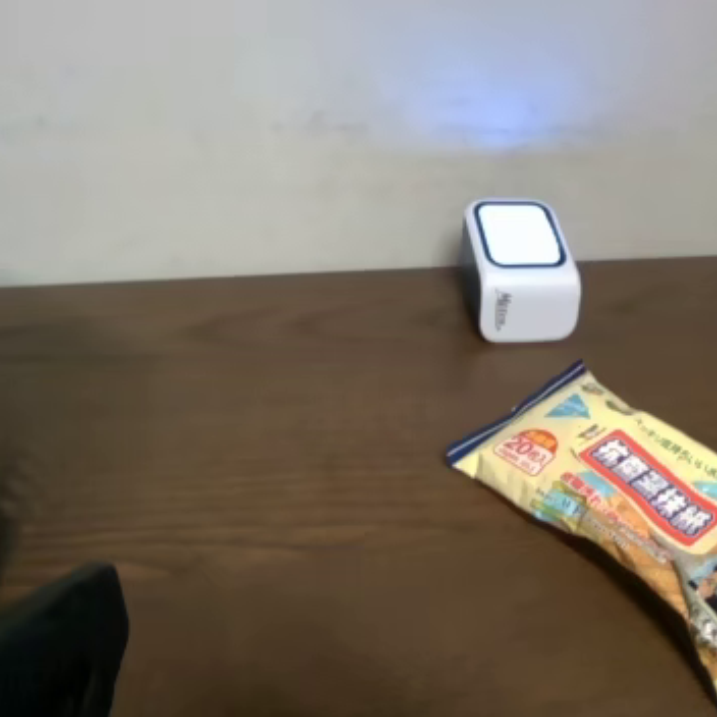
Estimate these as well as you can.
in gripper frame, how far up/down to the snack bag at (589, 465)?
The up/down move of the end effector in its own frame that lines it up with the snack bag at (589, 465) is 0.153 m down.

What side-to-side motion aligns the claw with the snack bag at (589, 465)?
The lateral shift required before the jaws line up with the snack bag at (589, 465) is 0.091 m to the right.

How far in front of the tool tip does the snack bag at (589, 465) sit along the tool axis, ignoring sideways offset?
Along the tool axis, the snack bag at (589, 465) sits beyond the tool tip by 0.257 m.

